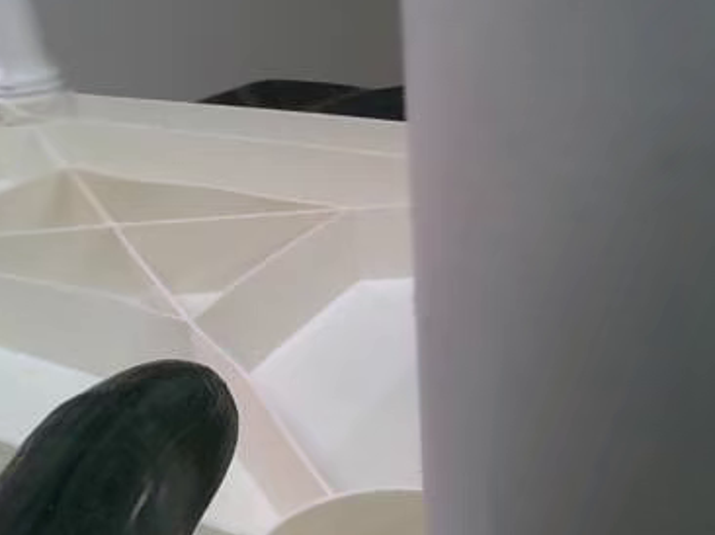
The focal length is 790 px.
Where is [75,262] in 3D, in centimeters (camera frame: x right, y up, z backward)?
(-10.1, 0.2, -28.8)

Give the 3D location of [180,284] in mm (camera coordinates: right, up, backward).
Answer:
(-63, -6, -286)

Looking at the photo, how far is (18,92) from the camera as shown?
0.478m

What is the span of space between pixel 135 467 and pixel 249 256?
0.732 ft

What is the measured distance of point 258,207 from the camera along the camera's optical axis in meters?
0.359

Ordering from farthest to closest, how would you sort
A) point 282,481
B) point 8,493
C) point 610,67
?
point 282,481
point 8,493
point 610,67

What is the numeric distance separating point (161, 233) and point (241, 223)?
0.095 feet

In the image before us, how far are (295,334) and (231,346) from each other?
23mm

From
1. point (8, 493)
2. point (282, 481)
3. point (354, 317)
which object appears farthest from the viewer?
point (354, 317)

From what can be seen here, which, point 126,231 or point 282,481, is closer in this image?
point 282,481

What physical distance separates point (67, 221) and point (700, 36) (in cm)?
34.0

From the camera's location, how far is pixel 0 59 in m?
0.484

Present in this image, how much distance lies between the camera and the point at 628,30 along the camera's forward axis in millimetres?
36

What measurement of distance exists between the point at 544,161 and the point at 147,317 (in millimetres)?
217

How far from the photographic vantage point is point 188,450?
0.082m

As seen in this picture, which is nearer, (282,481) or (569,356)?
(569,356)

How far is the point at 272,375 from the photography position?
238 mm

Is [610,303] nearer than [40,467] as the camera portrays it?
Yes

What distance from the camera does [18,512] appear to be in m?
0.062

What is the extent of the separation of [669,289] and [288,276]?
0.816 feet

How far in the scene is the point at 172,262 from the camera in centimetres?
28.9

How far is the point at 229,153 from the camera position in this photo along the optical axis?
1.239ft

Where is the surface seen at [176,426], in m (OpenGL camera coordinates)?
(-0.018, -0.016, -0.080)
